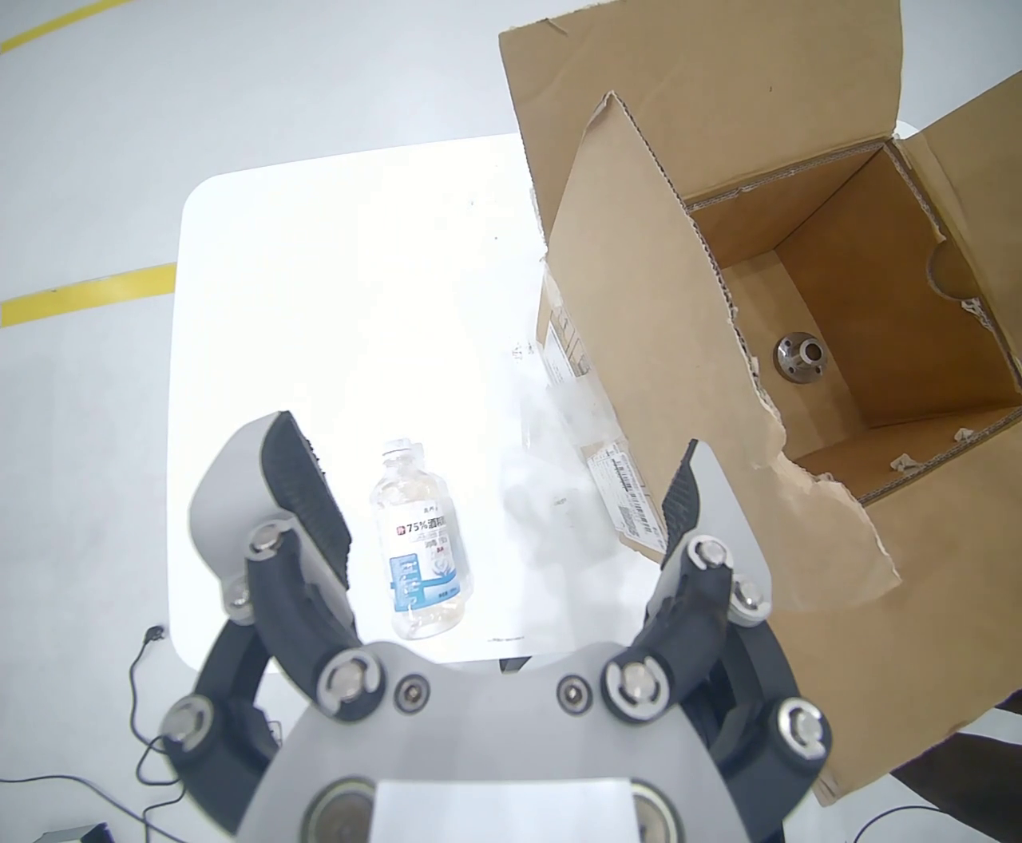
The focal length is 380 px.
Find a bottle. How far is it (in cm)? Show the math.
Location: (420, 550)
Endpoints: (403, 438), (437, 634)
Size in pixels = √((437 − 403)² + (634 − 438)²) = 199 px
Real size ≈ 17.9 cm
Distance from the camera = focal length × real size ÷ size in pixels = 380 × 17.9 ÷ 199 = 34.2 cm
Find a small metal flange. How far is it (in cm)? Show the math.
Location: (800, 360)
Endpoints: (773, 358), (827, 358)
Size in pixels = 827 − 773 = 54 px
Real size ≈ 5.9 cm
Distance from the camera = focal length × real size ÷ size in pixels = 380 × 5.9 ÷ 54 = 41.5 cm
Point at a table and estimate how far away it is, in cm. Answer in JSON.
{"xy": [318, 280], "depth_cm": 44.6}
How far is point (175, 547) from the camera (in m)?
0.405
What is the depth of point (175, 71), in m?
1.283
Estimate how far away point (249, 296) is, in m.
0.446
